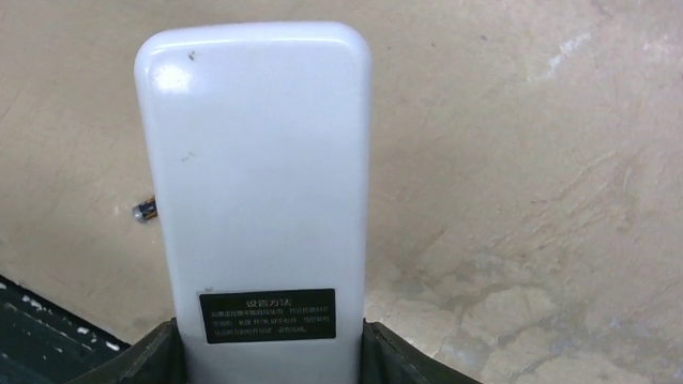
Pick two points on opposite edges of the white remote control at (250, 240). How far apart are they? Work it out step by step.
Physical size ≈ 5.1 cm
Edge pixels: (164, 240), (365, 240)
Size in the image = 365 - 164 = 201 px
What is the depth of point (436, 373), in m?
0.093
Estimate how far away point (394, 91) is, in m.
0.221
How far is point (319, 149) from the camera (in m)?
0.107
